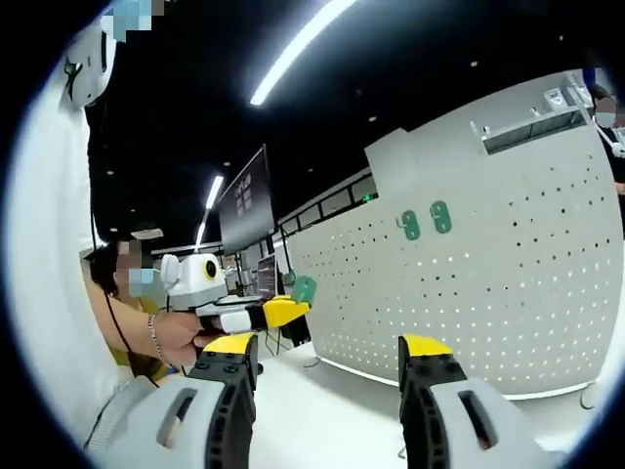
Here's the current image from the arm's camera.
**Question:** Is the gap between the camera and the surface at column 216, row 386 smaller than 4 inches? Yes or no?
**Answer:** yes

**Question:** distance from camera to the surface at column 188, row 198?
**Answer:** approx. 130.5 inches

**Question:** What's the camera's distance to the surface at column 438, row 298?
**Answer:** approx. 10.5 inches

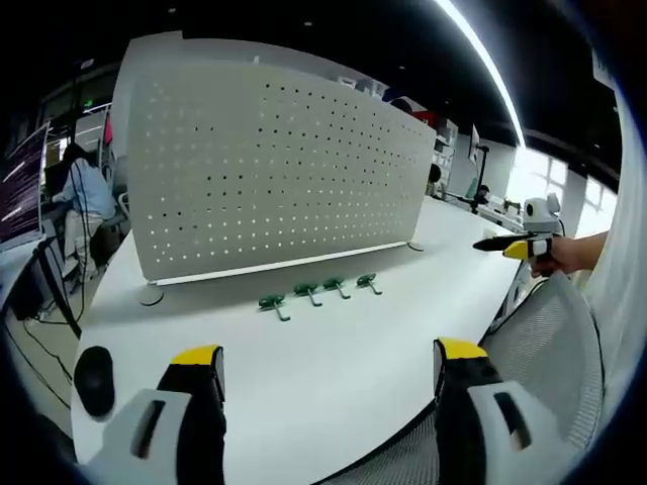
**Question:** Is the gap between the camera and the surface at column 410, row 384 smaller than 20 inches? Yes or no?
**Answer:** yes

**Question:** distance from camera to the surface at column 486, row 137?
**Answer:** approx. 148.9 inches

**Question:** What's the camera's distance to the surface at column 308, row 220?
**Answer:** approx. 16.4 inches

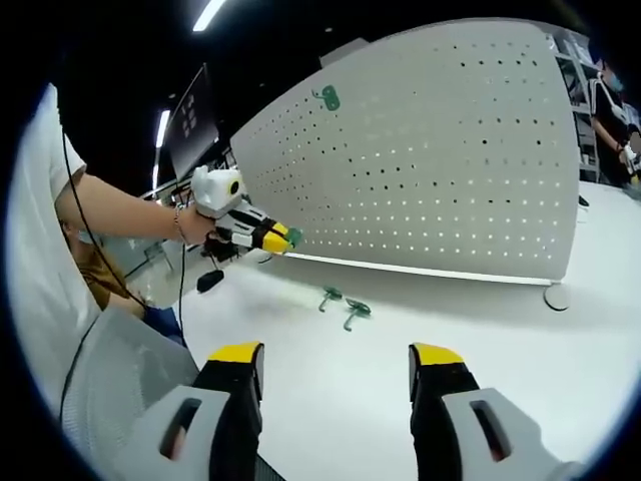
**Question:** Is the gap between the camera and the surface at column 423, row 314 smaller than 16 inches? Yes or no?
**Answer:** yes

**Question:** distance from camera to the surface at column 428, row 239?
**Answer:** approx. 12.0 inches

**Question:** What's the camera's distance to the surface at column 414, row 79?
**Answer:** approx. 7.7 inches

